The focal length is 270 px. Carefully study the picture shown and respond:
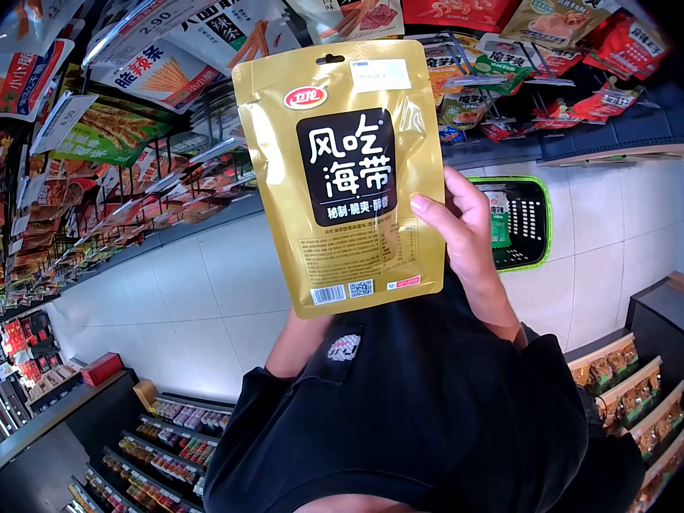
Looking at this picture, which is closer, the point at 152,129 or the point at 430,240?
the point at 430,240

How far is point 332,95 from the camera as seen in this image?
0.616ft

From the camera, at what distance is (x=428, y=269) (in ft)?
0.914

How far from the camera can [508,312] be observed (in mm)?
295

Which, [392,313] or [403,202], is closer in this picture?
[403,202]

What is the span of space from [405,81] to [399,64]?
17 millimetres

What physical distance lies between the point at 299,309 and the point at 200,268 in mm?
1489

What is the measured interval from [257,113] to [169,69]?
0.239m

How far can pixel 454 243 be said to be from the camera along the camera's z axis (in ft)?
0.735

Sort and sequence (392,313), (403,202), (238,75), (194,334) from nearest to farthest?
(238,75), (403,202), (392,313), (194,334)

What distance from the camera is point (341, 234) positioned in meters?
0.237

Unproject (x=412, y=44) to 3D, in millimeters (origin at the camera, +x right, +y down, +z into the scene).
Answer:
(66, -191, 174)

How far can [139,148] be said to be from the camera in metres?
0.387

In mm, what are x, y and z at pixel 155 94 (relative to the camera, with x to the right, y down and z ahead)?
(-294, -267, 285)

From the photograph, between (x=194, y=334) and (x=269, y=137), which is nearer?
(x=269, y=137)

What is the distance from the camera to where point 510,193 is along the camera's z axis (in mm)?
1078

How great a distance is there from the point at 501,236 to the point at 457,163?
411mm

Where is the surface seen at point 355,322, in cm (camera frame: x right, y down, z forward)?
(1.8, 8.6, 33.8)

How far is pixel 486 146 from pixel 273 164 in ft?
4.141

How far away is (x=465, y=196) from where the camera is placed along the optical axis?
22.5 cm

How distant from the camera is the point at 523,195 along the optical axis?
99.1cm

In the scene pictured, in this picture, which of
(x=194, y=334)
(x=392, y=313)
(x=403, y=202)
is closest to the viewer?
(x=403, y=202)

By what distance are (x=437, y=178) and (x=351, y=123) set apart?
9.1 centimetres
